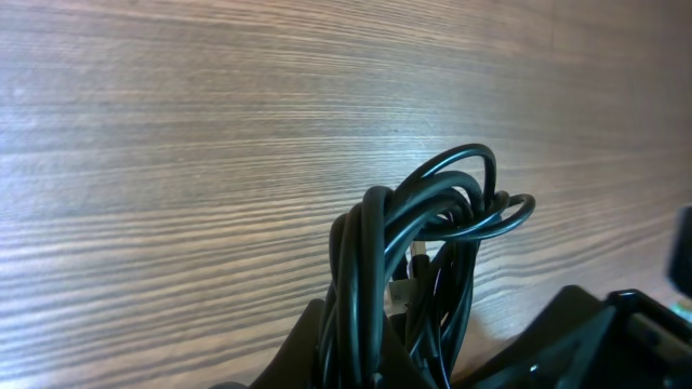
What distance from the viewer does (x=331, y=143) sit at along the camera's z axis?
284 mm

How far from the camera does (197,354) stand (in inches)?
9.88

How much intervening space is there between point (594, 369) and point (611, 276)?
1.454ft

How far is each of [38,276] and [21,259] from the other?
0.042 feet

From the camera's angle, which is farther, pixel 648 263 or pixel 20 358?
pixel 648 263

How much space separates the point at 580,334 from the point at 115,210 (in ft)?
0.864

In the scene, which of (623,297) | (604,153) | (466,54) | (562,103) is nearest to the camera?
(623,297)

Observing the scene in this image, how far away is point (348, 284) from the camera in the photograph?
0.072 m

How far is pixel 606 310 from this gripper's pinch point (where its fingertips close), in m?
0.133

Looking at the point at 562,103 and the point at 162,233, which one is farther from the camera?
the point at 562,103

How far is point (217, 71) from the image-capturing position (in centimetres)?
24.0

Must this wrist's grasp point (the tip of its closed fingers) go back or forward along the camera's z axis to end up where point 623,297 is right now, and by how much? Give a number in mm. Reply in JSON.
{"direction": "forward", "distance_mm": 67}

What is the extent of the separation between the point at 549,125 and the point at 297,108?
1.034 ft

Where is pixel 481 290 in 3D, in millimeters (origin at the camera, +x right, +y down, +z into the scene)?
(149, 105, 386)

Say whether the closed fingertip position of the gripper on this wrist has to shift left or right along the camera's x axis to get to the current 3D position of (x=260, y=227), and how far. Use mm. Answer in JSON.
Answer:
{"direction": "left", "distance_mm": 64}

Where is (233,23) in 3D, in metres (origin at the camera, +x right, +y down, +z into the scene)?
(-0.079, -0.119, 0.241)

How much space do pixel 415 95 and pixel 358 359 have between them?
0.942 ft

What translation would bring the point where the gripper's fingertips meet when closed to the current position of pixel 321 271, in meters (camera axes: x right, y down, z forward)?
(-0.020, 0.030, 0.196)

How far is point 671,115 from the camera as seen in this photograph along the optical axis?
557 mm

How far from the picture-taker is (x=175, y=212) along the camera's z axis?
23.6 cm

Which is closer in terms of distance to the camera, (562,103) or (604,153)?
(562,103)

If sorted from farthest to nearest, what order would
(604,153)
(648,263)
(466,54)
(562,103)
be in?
(648,263)
(604,153)
(562,103)
(466,54)

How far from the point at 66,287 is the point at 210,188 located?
103 mm

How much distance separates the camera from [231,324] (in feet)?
0.855

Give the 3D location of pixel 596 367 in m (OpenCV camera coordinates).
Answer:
(0.122, 0.084, 0.169)

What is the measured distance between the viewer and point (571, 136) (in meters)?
0.437

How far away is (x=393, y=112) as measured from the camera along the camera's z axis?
30.9cm
